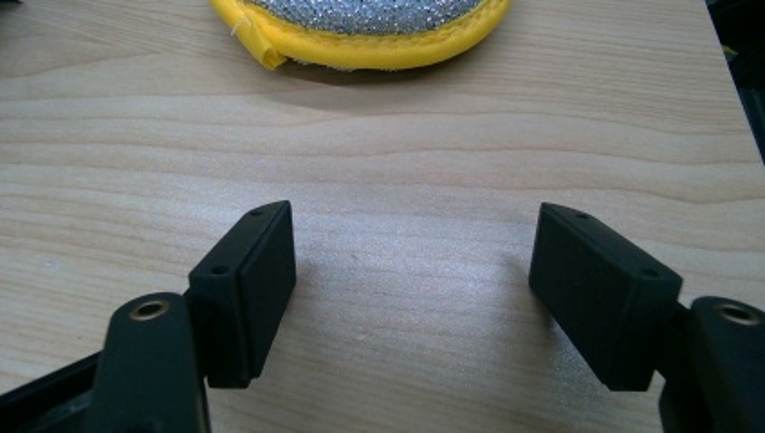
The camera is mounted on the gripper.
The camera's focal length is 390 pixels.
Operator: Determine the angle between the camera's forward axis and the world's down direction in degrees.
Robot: 28
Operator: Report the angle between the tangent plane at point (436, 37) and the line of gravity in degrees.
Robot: 51
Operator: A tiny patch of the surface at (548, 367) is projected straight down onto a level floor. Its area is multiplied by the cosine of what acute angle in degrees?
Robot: 0
